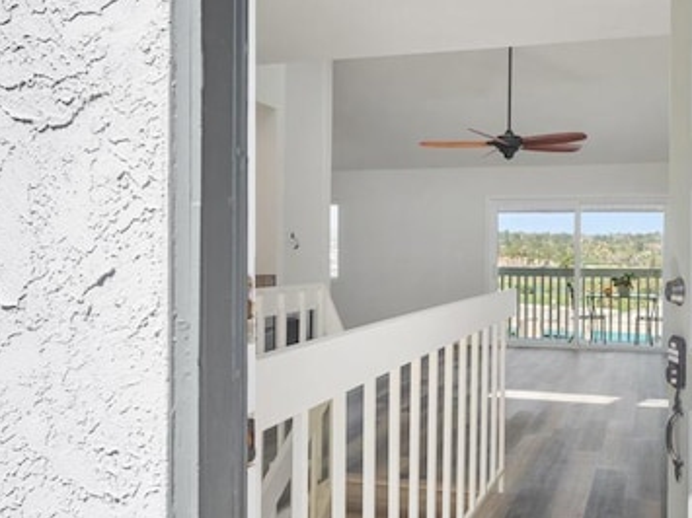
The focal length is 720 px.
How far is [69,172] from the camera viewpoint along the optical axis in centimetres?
79

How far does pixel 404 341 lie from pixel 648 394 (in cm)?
452

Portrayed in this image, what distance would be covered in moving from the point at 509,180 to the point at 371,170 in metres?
1.91

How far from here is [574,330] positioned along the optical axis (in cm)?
884

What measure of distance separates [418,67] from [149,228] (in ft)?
22.7

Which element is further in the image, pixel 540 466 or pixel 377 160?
pixel 377 160

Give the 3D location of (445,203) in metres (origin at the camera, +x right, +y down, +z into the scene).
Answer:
(1.33, -0.74, 9.50)

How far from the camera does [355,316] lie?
32.7 feet

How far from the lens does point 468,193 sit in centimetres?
938

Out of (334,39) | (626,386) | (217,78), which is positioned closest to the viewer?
(217,78)

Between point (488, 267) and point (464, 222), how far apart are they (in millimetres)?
677

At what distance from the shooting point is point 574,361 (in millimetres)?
7792

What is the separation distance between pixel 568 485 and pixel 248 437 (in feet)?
10.3

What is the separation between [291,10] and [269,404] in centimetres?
229

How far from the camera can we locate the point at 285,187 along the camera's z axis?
6.26m

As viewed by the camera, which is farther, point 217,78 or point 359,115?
point 359,115

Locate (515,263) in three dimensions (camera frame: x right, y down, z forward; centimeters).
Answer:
(222, 6, 927)

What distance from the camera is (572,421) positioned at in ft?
16.2

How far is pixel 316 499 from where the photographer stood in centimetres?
296

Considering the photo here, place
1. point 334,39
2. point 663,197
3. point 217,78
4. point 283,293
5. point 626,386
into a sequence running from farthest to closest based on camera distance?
point 663,197, point 626,386, point 283,293, point 334,39, point 217,78

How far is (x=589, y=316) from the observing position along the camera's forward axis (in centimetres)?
882

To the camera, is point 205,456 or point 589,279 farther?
point 589,279

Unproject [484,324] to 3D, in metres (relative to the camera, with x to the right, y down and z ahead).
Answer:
(0.62, 0.29, 3.20)
